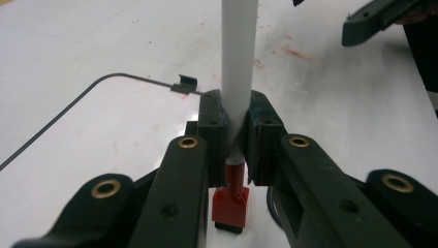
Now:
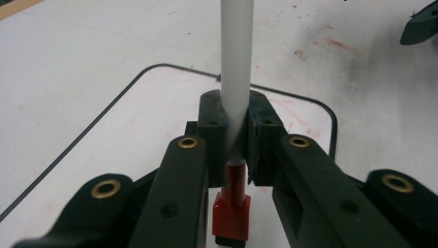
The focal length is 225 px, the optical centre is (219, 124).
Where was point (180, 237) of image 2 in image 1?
on the gripper
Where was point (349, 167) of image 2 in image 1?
hidden
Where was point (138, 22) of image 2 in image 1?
[99, 30]
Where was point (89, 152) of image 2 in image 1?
[28, 166]
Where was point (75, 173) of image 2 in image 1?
[10, 189]
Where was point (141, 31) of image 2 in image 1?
[100, 40]
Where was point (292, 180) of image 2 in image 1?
on the gripper
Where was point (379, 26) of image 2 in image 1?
[334, 36]
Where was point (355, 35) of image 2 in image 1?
[312, 45]
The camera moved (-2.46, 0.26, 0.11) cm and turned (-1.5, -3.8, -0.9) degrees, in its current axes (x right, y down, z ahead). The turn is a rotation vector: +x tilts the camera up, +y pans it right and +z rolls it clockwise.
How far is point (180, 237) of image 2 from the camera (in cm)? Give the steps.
In image 1: it moves with the camera, so can't triangulate
Estimated depth ~ 4.0 cm
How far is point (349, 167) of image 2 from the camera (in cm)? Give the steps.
In image 1: hidden, so can't triangulate
Estimated depth ~ 13.8 cm
